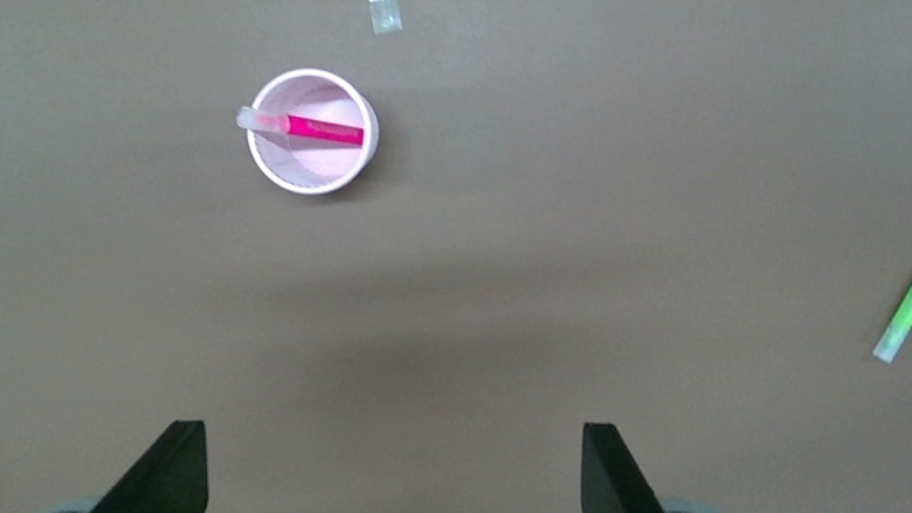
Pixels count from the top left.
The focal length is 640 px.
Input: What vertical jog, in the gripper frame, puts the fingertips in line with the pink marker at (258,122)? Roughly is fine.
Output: up: 0.09 m
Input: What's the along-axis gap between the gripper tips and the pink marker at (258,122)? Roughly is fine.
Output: roughly 0.30 m
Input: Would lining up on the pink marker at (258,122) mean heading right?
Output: no
